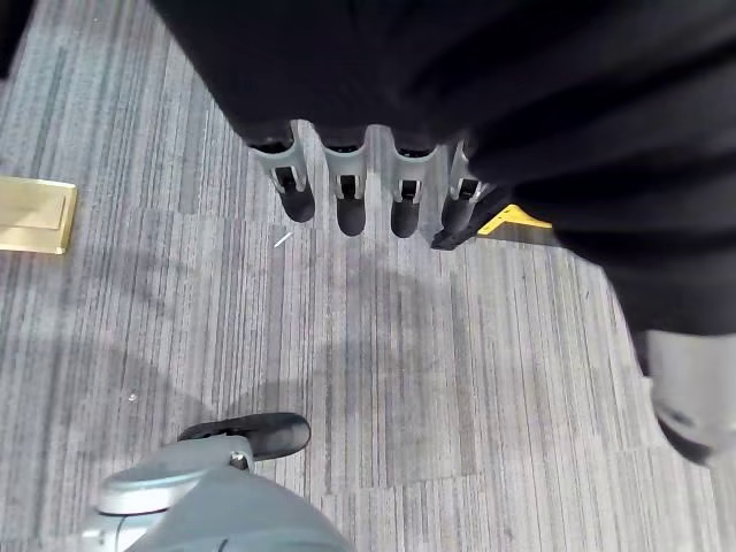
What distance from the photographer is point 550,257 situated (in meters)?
0.816

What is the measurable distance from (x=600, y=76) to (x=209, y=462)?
14.16 inches

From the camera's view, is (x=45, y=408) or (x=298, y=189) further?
(x=45, y=408)

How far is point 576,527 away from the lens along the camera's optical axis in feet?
2.349

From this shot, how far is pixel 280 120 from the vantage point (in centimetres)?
8.4

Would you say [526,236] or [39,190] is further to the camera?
[526,236]

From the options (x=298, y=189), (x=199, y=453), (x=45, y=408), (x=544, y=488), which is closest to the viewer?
(x=298, y=189)

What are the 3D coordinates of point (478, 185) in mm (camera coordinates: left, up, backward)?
(-46, 51, -162)

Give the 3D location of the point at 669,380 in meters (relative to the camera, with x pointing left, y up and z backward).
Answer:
(-0.083, -0.023, -0.102)

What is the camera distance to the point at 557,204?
69 millimetres

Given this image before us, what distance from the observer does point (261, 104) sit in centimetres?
7.8

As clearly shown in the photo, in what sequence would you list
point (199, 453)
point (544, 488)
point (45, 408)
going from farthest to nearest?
1. point (544, 488)
2. point (45, 408)
3. point (199, 453)

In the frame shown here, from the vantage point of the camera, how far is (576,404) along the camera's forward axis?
77.0 cm

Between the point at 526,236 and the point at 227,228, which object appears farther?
the point at 526,236

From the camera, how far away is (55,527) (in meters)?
0.455

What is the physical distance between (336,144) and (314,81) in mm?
45

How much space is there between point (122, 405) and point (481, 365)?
1.955 feet

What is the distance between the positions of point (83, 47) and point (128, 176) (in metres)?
0.220

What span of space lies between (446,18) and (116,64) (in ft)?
2.435

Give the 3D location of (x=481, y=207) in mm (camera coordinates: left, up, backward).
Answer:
(-172, 151, -595)

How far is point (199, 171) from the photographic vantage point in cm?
57.9

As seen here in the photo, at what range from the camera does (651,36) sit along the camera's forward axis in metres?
0.040

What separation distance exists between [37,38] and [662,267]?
830 millimetres
